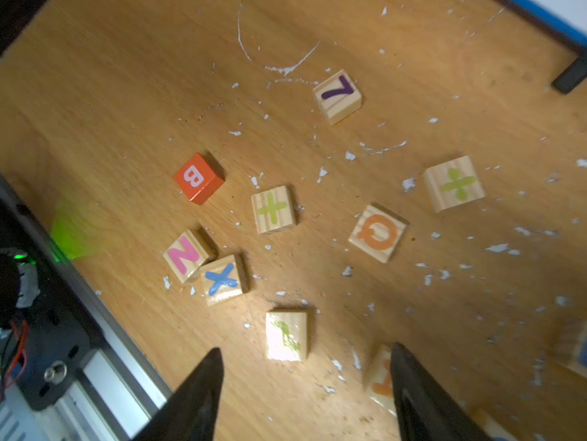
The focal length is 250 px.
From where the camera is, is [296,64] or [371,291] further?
[296,64]

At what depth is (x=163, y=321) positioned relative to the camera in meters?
0.205

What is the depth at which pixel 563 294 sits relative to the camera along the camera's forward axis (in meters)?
0.158

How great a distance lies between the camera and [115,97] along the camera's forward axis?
25.7cm

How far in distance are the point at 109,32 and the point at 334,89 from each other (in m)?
0.267

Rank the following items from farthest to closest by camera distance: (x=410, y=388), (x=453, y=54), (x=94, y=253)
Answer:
(x=94, y=253) → (x=453, y=54) → (x=410, y=388)

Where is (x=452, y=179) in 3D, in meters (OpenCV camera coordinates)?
(0.111, -0.027, 0.170)

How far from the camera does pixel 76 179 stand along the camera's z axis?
247 mm

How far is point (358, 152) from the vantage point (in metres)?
0.199

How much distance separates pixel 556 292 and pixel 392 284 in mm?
102

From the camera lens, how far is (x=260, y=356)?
186 mm

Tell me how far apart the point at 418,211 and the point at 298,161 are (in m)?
0.100

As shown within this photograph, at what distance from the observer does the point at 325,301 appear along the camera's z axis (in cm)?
18.4

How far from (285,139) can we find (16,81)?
33.4cm

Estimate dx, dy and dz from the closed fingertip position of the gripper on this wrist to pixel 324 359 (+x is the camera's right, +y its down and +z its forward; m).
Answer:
(0.021, 0.042, 0.082)

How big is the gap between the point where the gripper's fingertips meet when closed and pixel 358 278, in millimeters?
99

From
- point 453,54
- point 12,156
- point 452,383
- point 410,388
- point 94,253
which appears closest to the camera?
point 410,388

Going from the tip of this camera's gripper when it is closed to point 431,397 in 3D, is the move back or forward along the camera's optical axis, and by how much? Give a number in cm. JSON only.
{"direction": "back", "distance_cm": 2.8}

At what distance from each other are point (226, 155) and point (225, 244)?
0.074m

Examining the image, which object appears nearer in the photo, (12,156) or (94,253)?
(94,253)

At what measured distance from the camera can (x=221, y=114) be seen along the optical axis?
229 millimetres

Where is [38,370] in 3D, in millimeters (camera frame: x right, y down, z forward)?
(-208, 114, 204)

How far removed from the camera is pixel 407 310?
0.173 m

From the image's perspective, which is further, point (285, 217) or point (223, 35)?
point (223, 35)

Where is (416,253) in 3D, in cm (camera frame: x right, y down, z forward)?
(8.9, 2.2, 17.8)

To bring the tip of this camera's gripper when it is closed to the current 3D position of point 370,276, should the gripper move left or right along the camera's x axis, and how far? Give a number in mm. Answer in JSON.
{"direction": "right", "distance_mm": 55}

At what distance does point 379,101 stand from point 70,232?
0.303m
